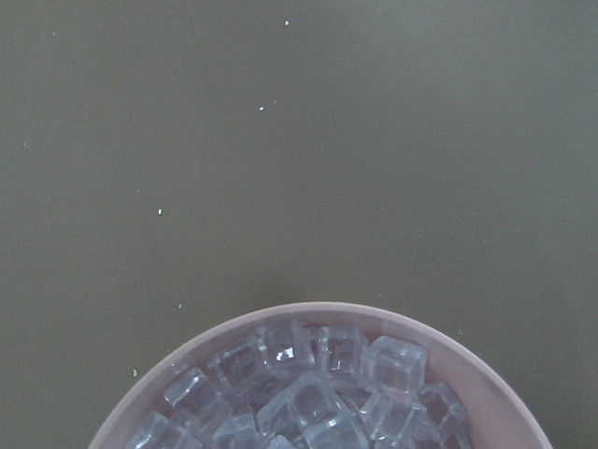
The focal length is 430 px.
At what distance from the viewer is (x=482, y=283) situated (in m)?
0.275

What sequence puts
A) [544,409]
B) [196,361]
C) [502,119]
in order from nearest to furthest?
[196,361] → [544,409] → [502,119]

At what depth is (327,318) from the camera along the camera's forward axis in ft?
0.635

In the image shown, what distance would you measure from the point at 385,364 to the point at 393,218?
0.353ft

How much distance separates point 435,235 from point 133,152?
0.658ft

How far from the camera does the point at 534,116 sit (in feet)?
0.965

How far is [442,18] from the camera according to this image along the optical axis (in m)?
0.303

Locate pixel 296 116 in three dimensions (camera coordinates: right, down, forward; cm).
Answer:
(-0.2, -7.3, 28.7)

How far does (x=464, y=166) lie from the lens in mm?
286

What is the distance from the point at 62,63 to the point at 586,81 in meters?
0.356

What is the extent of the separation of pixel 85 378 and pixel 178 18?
0.237 metres

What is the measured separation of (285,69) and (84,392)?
236mm

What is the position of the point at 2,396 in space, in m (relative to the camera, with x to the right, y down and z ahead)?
(-0.173, 0.098, 0.251)

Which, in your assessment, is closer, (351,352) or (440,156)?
(351,352)

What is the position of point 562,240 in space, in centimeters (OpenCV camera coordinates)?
(17.1, 0.9, 28.2)

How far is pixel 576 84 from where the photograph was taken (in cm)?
30.0

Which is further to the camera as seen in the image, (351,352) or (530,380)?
(530,380)

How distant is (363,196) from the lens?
0.919ft

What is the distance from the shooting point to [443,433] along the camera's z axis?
0.210 metres

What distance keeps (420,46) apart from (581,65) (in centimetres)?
11.5

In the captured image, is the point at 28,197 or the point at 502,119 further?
the point at 502,119

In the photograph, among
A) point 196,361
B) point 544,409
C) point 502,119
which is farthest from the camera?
point 502,119

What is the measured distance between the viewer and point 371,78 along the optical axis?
29.3 centimetres
